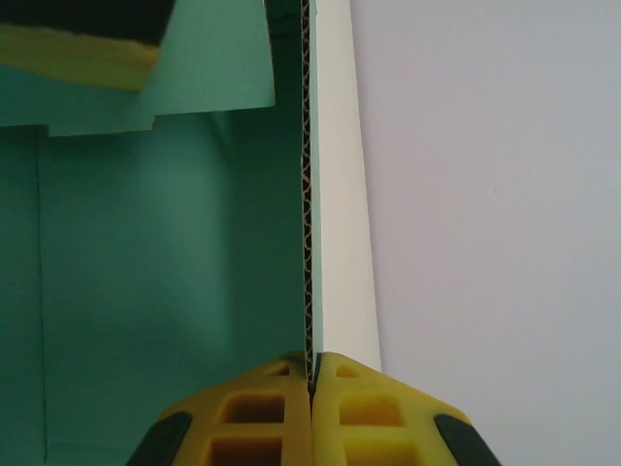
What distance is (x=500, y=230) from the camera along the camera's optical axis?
0.512 metres

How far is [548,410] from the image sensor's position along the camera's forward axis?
1.829 feet

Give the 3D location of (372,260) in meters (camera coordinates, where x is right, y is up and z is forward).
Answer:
(0.093, -0.044, 0.594)

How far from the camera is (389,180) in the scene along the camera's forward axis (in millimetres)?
550

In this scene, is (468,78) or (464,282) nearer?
(468,78)

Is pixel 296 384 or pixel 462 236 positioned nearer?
pixel 296 384

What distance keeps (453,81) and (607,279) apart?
1.056 feet

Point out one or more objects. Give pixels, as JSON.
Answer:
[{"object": "paper box", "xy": [146, 243]}]

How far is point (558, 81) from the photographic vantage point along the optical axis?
1.461ft

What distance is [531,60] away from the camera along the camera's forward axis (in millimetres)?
449

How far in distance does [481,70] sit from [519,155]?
4.63 inches

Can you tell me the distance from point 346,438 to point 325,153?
0.368 m

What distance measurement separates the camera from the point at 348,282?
1.567ft

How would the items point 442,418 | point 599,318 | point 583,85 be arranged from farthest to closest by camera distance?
point 599,318 → point 583,85 → point 442,418

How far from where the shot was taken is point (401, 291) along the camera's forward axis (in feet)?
1.937

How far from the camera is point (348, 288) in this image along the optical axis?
0.477 m

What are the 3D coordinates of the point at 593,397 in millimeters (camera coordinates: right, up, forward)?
(396, -233, 530)

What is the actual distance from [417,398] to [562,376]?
603 mm
